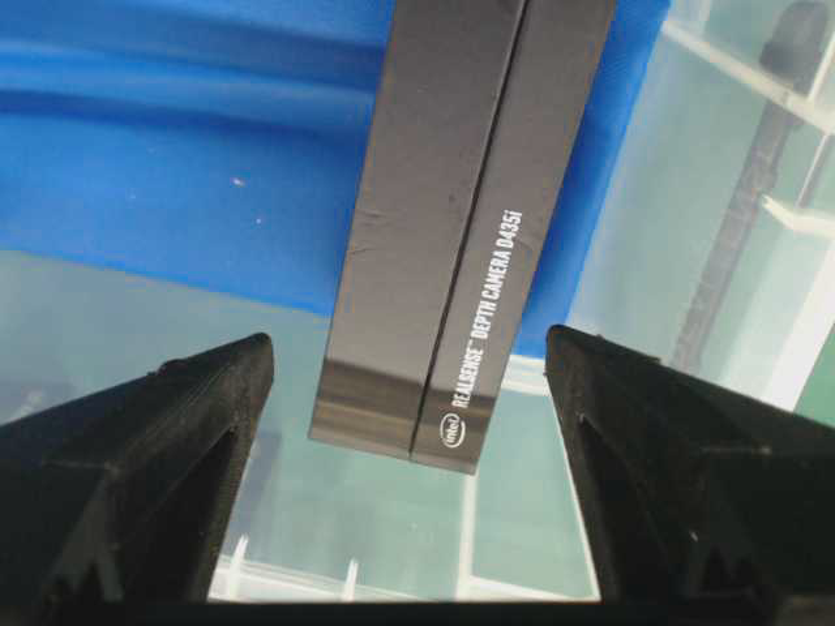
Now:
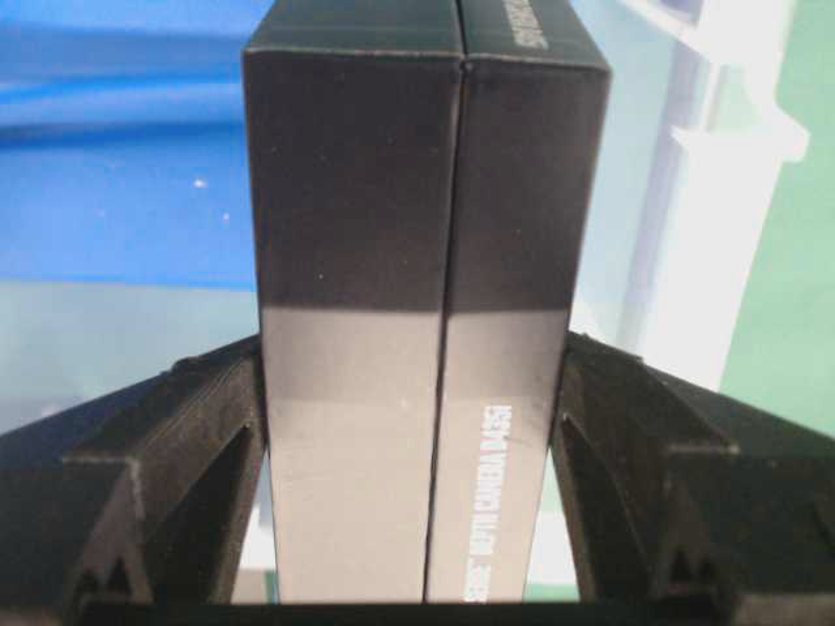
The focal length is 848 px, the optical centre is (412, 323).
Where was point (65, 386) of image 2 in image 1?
[59, 371]
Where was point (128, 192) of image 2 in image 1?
[162, 180]
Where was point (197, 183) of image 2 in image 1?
[235, 182]
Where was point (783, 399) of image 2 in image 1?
hidden
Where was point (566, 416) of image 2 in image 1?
on the gripper
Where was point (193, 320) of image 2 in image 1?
[205, 324]
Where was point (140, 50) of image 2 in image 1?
[201, 36]
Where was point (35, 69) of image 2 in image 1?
[90, 39]
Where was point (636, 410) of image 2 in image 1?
on the gripper
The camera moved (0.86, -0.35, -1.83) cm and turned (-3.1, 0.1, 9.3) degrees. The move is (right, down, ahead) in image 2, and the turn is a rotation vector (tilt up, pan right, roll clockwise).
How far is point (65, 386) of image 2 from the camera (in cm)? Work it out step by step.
Same point in image 1: (59, 371)
Lens distortion: small
Corrected for the turn = (59, 371) rotated by (3.1, -0.1, -9.3) degrees = (67, 382)
Disparity in y = 382 - 386 = -4 px, too small to triangulate
Depth ≈ 39.5 cm
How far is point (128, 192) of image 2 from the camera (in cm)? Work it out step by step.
Same point in image 1: (162, 180)
Lens distortion: small
Corrected for the turn = (162, 180) rotated by (3.1, -0.1, -9.3) degrees = (134, 175)
Disparity in y = 175 - 192 = -17 px
Pixels from centre = 175 - 323 = -148 px
Depth = (focal length · move down - pixels from centre · move ahead) / disparity = (848 · (-0.35) - (-148) · (-1.83)) / (-17) = (-296.8 - 270.84) / (-17) = -567.64 / (-17) = 33.4 cm
